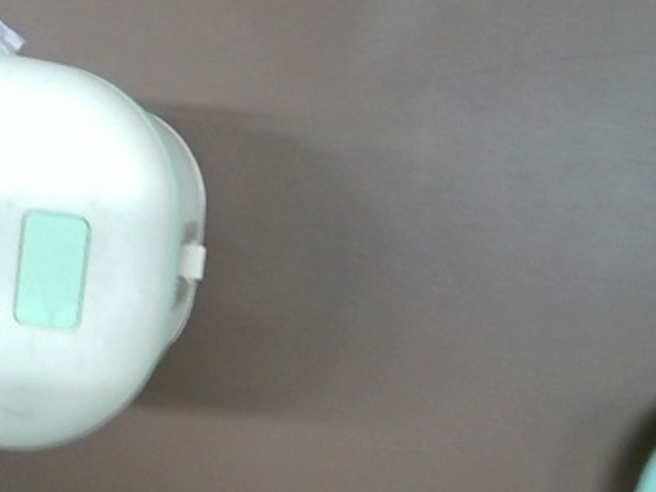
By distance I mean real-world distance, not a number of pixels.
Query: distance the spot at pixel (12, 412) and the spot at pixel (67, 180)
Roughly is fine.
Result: 4 inches
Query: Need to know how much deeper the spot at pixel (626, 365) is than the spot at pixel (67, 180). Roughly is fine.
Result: 8 inches
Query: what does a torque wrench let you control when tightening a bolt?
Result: how much turning force you apply
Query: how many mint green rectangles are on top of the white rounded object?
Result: just one
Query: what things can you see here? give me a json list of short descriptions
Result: ["white rounded object with a mint green rectangle on top", "mint green object cut off at the bottom right corner", "small clear or whitish piece at the top left edge", "plain brownish grey surface"]
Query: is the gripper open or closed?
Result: can't tell, no clear gripper jaws in view
